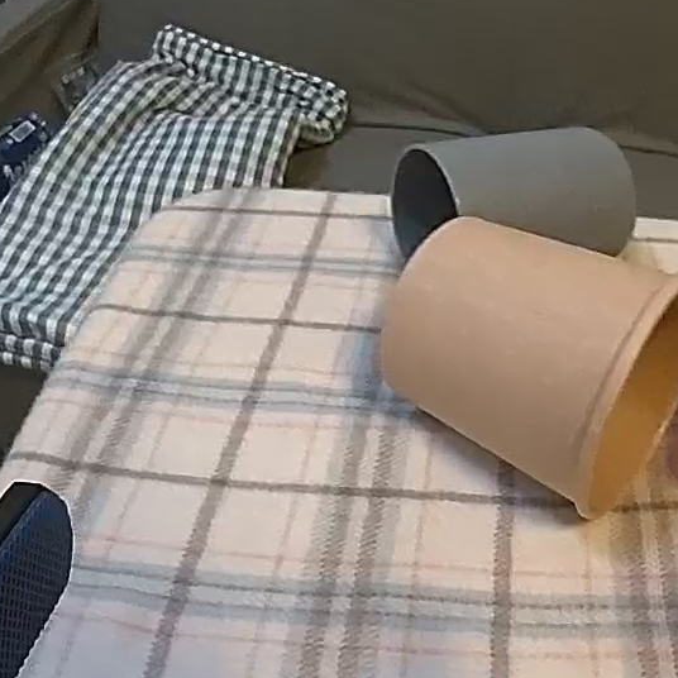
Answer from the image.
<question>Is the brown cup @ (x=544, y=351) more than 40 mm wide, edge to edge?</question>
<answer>yep</answer>
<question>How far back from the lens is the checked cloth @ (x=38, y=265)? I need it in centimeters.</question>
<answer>67.3 cm</answer>
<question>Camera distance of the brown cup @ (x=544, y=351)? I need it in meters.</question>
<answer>0.226 m</answer>
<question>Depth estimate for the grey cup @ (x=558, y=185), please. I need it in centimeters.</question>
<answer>33.5 cm</answer>
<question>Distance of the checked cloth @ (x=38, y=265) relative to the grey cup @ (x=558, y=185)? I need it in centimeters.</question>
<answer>52.3 cm</answer>
